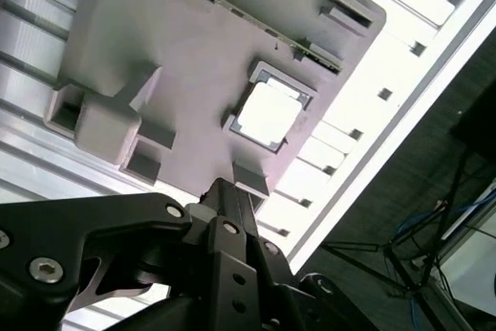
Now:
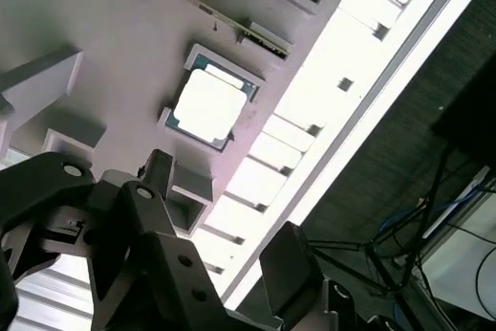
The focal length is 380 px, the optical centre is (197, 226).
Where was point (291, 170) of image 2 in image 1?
[334, 170]
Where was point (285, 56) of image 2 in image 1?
[337, 72]
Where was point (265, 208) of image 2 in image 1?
[309, 203]
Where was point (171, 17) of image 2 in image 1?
[239, 39]
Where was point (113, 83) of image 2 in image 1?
[185, 94]
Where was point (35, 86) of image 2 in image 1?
[138, 98]
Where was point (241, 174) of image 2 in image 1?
[290, 173]
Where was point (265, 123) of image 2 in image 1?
[314, 129]
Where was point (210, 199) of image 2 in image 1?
[264, 192]
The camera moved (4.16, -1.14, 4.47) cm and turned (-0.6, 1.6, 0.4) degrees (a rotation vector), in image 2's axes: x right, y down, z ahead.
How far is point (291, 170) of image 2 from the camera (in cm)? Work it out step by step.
Same point in image 1: (334, 170)
Lens distortion: small
Without the rotation = (334, 170) rotated by (0.6, -1.6, -0.4) degrees = (322, 166)
Parallax in x = 322 − 291 = 31 px
Pixels from centre = 322 − 197 = 125 px
Depth = (focal length × move right − pixels from centre × move ahead) ÷ parallax = (380 × 4.16 − 125 × 4.47) ÷ 31 = (1580.8 − 558.75) ÷ 31 = 1022.05 ÷ 31 = 33.0 cm
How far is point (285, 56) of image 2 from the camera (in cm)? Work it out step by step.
Same point in image 1: (337, 72)
Lens distortion: small
Without the rotation = (337, 72) rotated by (0.6, -1.6, -0.4) degrees = (325, 68)
Parallax in x = 325 − 285 = 40 px
Pixels from centre = 325 − 197 = 128 px
Depth = (focal length × move right − pixels from centre × move ahead) ÷ parallax = (380 × 4.16 − 128 × 4.47) ÷ 40 = (1580.8 − 572.16) ÷ 40 = 1008.64 ÷ 40 = 25.2 cm
